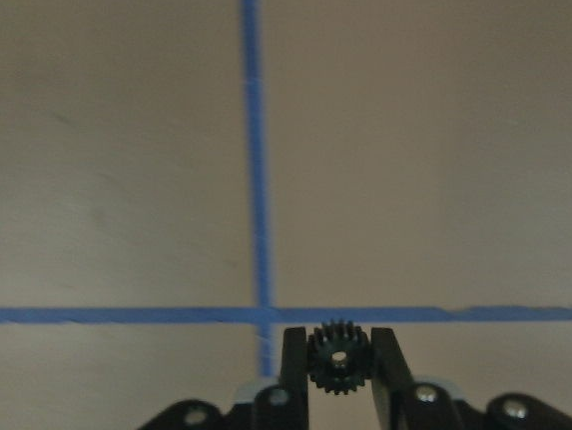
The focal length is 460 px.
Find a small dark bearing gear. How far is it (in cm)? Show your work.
Pixel: (338, 352)
Opposite edges: (335, 323), (342, 392)
Span in pixels = √((342 - 335)² + (392 - 323)²) = 69 px
Real span ≈ 2.2 cm
Depth = focal length × real span / span in pixels = 460 × 2.2 / 69 = 14.7 cm
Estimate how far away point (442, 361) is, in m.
0.287
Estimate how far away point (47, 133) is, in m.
0.264
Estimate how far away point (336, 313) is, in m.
0.282
